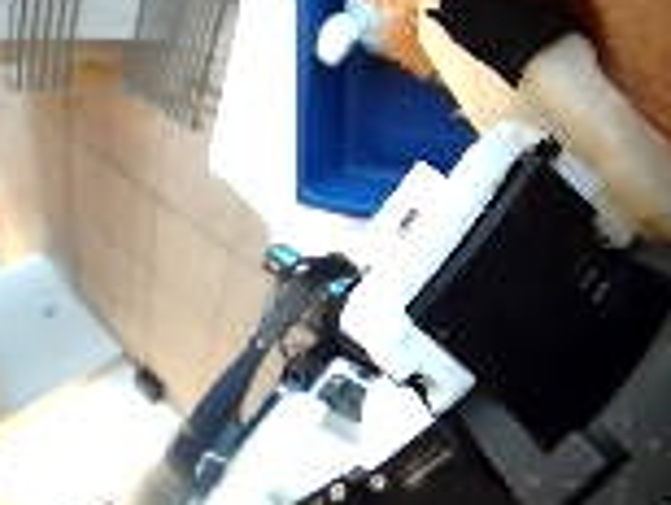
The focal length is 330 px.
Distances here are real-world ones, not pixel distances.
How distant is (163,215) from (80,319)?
88.54 inches

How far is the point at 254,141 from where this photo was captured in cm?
42.9

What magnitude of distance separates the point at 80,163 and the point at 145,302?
1.231 metres

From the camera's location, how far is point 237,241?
158.7 cm

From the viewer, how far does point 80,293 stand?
9.614 ft

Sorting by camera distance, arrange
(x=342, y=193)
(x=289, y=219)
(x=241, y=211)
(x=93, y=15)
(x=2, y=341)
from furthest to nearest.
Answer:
1. (x=2, y=341)
2. (x=241, y=211)
3. (x=93, y=15)
4. (x=289, y=219)
5. (x=342, y=193)

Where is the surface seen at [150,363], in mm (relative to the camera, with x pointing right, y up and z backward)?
(-1615, -1068, -2654)

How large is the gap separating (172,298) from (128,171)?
0.898 m

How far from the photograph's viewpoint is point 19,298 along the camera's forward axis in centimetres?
264.8

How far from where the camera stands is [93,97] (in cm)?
166.5

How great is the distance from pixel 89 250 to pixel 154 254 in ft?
3.594

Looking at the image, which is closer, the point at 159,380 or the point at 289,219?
the point at 289,219

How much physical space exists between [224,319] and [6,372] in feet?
8.281

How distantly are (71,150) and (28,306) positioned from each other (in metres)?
2.047

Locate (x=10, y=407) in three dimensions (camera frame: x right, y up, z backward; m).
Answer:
(-2.748, -1.561, -1.924)

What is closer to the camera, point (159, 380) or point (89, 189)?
point (89, 189)

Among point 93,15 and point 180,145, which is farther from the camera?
point 180,145

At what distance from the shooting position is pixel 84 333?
281.9 cm

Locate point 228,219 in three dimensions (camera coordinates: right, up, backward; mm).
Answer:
(-517, 154, -1559)

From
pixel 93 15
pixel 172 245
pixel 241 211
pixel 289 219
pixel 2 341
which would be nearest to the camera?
pixel 289 219

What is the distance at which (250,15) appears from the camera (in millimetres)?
352

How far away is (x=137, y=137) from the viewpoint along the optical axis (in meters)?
1.618

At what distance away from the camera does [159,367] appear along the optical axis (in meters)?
2.592
